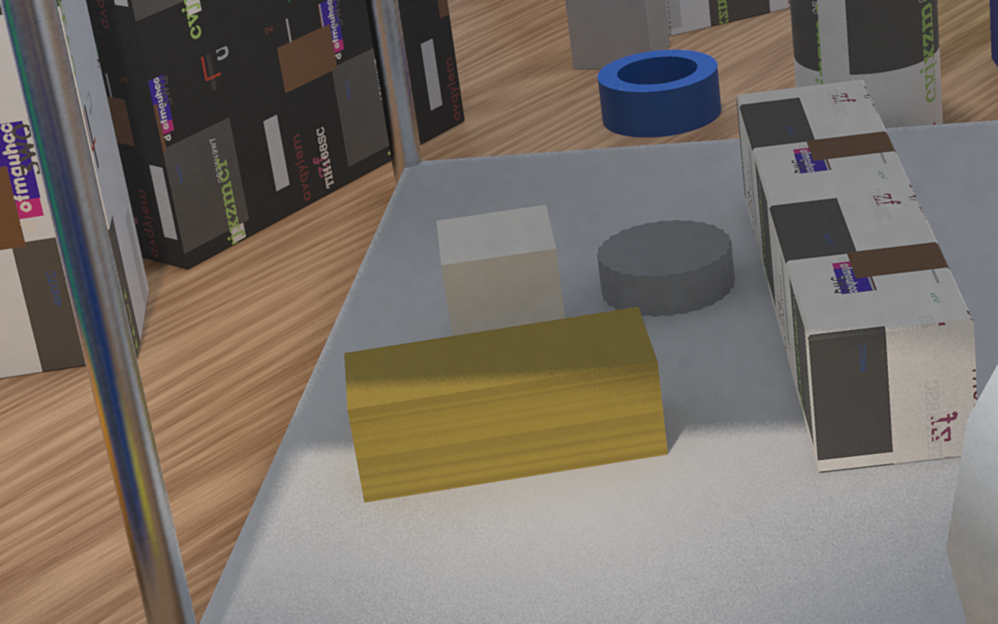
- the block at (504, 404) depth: 58.1cm.
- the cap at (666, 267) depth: 66.8cm.
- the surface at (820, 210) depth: 62.7cm.
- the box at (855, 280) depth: 58.2cm.
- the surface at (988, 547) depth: 35.1cm.
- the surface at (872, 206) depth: 62.4cm.
